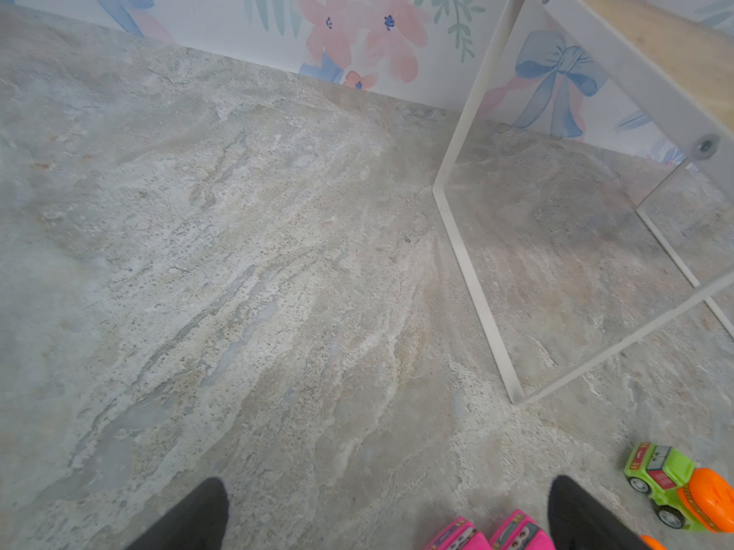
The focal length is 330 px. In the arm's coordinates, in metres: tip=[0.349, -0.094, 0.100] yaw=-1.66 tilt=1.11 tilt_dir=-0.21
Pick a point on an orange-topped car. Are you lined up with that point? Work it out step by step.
Orange-topped car: at (697, 502)
Where the gripper would land if lowered vertically: (341, 525)
Offset right in the picture ≈ 0.202 m
Offset up in the picture ≈ 0.009 m
Picture right, in the arm's axes = (cos(yaw), sin(yaw)) = (cos(-1.66), sin(-1.66)) = (-0.089, -0.996)
Picture up, in the arm's axes = (-sin(yaw), cos(yaw)) = (0.996, -0.089)
Move = offset right · picture right + offset up · picture up = 0.202 · (-0.089, -0.996) + 0.009 · (0.996, -0.089) = (-0.009, -0.202) m
Goal = tip + move = (0.349, -0.094) + (-0.009, -0.202) = (0.340, -0.296) m
Distance to move = √((-0.009)² + (-0.202)²) = 0.202 m
Lined up (within 0.02 m)? 0.202 ≥ 0.02, so no
